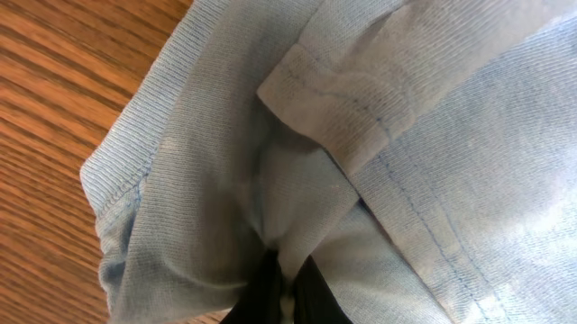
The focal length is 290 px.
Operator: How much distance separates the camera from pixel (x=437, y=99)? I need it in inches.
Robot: roughly 3.4 inches
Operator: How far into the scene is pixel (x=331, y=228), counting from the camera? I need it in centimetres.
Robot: roughly 9.5 centimetres
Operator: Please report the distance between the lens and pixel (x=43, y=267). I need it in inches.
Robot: roughly 4.2 inches
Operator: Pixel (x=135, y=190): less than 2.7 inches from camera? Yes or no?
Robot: no
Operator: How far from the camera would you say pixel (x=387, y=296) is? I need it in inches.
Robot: roughly 4.0 inches
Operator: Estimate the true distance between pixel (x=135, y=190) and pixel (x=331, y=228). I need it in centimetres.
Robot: roughly 6.6 centimetres
